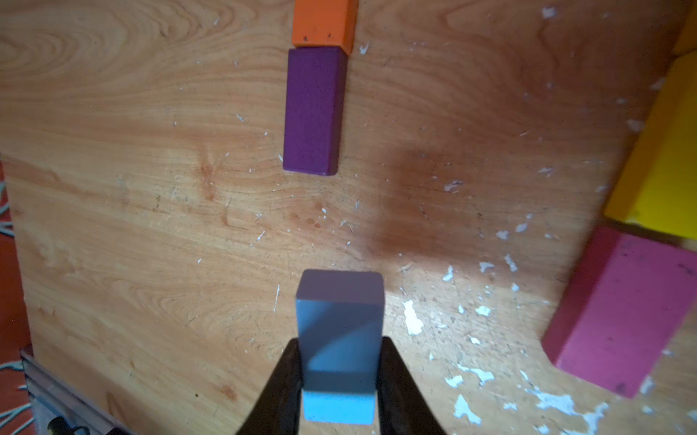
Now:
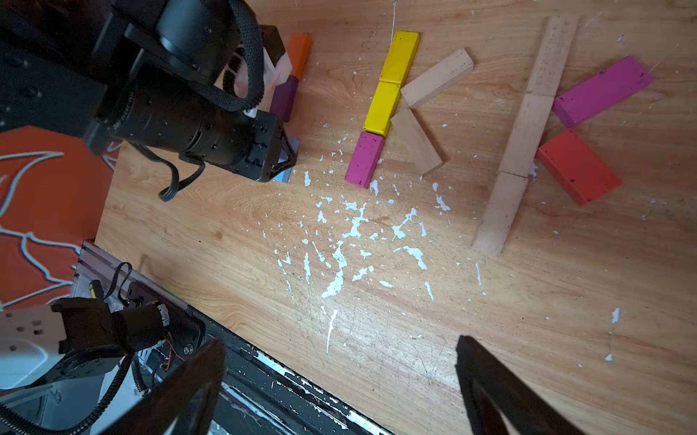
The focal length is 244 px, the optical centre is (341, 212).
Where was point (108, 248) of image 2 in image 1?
[55, 370]
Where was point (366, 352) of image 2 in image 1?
out of view
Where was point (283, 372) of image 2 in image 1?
out of view
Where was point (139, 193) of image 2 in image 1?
[69, 295]
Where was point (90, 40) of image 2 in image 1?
out of view
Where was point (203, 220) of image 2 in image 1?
[192, 359]
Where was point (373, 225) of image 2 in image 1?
out of view
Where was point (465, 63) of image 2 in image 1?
out of view
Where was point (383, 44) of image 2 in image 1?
out of view
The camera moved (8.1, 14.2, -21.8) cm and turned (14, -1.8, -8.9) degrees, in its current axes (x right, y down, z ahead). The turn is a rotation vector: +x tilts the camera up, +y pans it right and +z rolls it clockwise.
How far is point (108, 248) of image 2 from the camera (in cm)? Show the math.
Match in image 1: (55, 370)
Lens distortion: small, but non-square pixels can throw off triangulation
Depth ≈ 50.2 cm
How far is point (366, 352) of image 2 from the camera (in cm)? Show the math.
Match in image 1: out of view, so can't triangulate
Depth ≈ 28.3 cm
